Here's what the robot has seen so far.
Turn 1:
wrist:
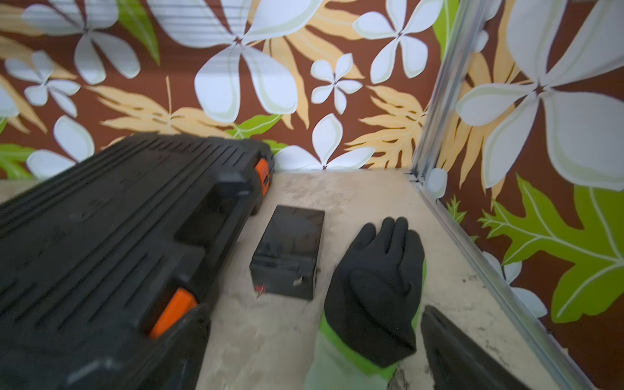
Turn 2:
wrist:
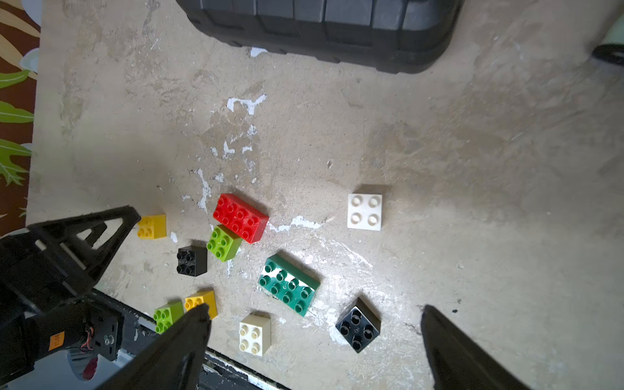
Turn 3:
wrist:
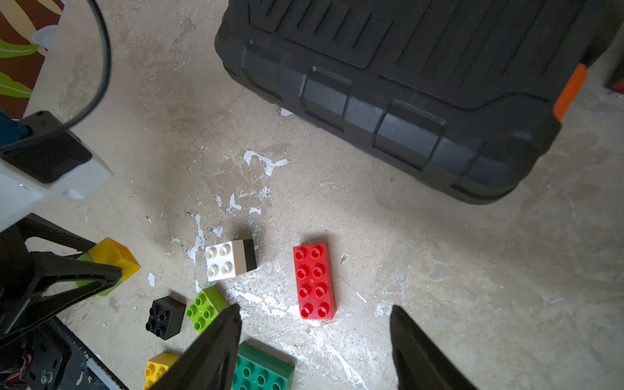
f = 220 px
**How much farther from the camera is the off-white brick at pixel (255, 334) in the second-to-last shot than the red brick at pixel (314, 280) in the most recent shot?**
1.8 in

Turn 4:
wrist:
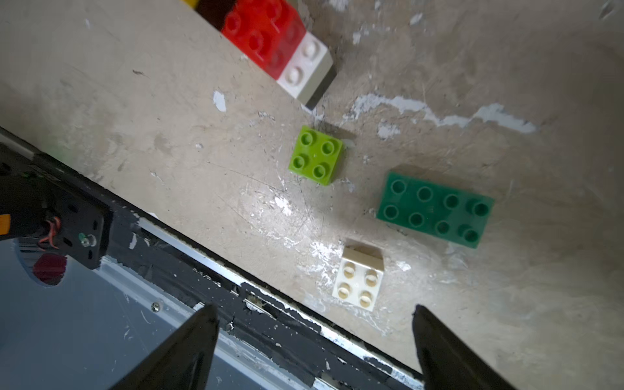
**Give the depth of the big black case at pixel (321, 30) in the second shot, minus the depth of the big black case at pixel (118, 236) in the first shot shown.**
-1.3 in

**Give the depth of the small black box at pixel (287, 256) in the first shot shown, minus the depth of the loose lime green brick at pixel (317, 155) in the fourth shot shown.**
3.2 in

